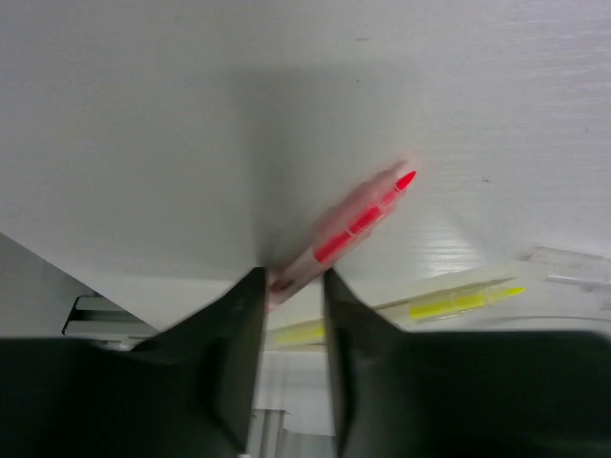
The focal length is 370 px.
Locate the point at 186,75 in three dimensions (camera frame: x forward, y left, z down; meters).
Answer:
(0.077, 0.025, -0.033)

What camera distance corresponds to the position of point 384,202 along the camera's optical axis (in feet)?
0.344

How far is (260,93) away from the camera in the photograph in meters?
0.079

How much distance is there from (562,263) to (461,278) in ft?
0.110

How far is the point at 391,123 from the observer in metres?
0.083

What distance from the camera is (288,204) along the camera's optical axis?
11.3 centimetres

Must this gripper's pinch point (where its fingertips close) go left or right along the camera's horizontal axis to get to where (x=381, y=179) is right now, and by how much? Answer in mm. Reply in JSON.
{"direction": "right", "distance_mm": 25}

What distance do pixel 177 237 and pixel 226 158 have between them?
5.1cm

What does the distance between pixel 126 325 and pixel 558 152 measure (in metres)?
0.262

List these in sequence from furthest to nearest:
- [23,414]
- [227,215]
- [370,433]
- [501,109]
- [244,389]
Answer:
[227,215], [244,389], [501,109], [370,433], [23,414]

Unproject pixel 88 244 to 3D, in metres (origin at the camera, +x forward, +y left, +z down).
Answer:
(0.148, 0.088, 0.004)

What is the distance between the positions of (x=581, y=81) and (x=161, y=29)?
0.080 meters

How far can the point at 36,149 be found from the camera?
0.102 m

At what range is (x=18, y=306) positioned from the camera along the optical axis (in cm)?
23.6

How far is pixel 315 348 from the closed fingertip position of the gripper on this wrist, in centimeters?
9.3

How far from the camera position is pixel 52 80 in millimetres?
82

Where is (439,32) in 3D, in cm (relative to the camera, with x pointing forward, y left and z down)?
(6.5, -2.3, -3.5)

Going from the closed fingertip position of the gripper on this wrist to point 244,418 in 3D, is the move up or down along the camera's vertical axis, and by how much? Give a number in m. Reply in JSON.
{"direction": "down", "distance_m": 0.032}

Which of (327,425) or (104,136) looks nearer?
(104,136)

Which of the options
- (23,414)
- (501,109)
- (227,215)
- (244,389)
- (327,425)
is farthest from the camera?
(327,425)

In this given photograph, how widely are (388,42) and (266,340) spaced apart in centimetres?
19.5

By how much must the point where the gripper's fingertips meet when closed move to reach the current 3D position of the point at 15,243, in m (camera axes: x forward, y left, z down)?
(0.087, 0.182, -0.010)

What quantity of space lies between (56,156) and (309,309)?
125 mm

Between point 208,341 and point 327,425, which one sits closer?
point 208,341

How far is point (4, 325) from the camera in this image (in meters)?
0.228

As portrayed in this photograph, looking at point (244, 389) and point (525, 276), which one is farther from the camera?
point (525, 276)

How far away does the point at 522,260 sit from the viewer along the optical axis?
0.127 m
